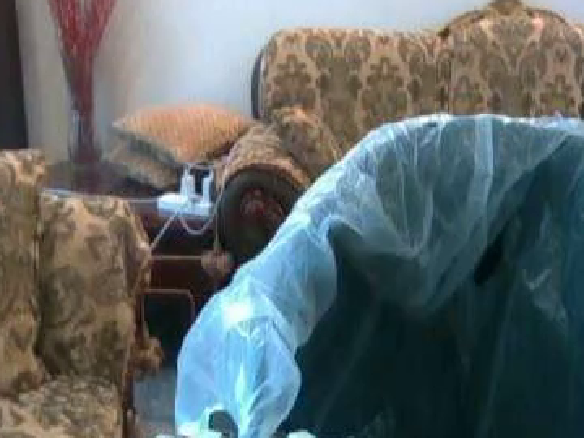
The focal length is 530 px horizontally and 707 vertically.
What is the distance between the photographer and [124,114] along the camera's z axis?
2374 mm

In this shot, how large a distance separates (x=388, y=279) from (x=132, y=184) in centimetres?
191.8

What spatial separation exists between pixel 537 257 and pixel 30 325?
966 millimetres

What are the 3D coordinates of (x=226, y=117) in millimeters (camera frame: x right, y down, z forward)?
(-269, -306, 2104)

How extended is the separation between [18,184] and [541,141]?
102.6cm

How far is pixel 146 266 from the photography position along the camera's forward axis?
113.6 centimetres

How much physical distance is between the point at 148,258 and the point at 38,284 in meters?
0.235

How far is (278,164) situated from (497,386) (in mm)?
1364

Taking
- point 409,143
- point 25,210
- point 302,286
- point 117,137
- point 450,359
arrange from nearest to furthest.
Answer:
1. point 302,286
2. point 409,143
3. point 450,359
4. point 25,210
5. point 117,137

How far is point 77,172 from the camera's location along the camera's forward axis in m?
2.147

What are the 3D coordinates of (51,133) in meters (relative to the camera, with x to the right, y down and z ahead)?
(-1.160, -0.312, 2.411)

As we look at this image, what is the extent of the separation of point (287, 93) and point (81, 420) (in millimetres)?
1419

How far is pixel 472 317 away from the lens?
0.840 ft

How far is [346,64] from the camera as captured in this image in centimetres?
212.5

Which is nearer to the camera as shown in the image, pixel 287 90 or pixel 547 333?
pixel 547 333

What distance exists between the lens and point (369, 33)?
85.13 inches

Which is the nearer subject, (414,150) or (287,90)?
(414,150)

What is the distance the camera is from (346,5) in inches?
93.01

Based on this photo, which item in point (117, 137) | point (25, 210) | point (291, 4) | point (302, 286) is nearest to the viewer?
point (302, 286)

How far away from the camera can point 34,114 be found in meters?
2.398

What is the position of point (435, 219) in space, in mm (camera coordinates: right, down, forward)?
(59, 0, 232)

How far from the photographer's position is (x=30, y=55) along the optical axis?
2352 millimetres

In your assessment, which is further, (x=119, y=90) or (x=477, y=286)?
(x=119, y=90)
